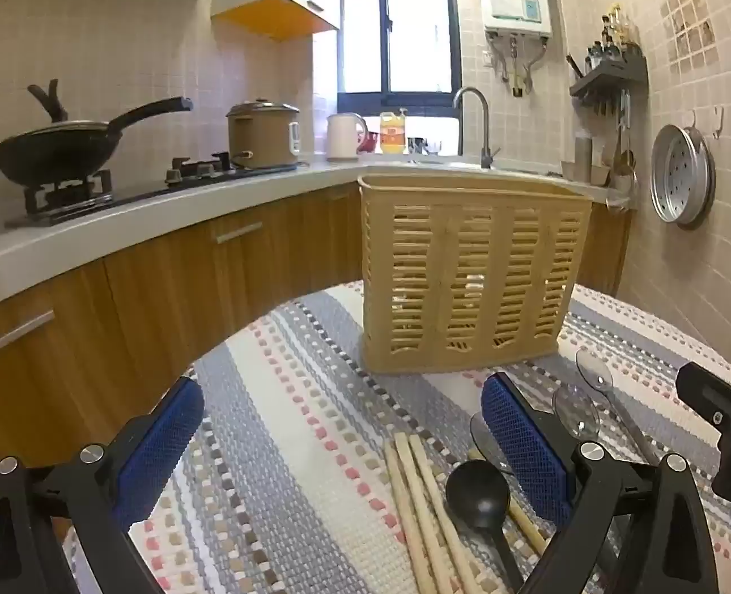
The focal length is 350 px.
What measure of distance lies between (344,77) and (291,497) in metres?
2.11

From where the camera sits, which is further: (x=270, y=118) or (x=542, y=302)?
(x=270, y=118)

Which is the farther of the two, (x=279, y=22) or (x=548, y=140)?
(x=548, y=140)

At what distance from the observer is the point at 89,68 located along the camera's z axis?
2.026 feet

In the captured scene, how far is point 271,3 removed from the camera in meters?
0.96

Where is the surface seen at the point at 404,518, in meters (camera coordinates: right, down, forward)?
(0.023, 0.119, 0.160)

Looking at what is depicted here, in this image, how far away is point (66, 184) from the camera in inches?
20.16

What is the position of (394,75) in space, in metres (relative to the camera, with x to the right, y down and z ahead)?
(0.179, -1.233, 1.670)

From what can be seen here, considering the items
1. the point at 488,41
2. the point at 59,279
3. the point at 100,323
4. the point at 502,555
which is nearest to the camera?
the point at 502,555

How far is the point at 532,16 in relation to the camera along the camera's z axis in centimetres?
111.3

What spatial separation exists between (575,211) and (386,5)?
6.666 feet

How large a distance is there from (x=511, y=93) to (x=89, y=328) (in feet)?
6.18

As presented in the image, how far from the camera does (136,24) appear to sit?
69.7 cm

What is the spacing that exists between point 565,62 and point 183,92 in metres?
1.75

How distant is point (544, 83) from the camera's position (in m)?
1.34

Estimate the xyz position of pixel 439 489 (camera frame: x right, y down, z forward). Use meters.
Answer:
(0.045, 0.112, 0.179)

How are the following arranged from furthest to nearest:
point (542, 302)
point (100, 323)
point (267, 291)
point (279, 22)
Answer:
point (279, 22), point (267, 291), point (100, 323), point (542, 302)

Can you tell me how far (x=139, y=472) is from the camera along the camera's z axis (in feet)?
0.20

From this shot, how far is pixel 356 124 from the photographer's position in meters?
1.58

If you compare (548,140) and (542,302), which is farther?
(548,140)

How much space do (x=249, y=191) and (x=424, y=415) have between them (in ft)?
1.87

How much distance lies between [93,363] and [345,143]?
4.971 feet

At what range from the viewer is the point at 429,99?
1.65 m
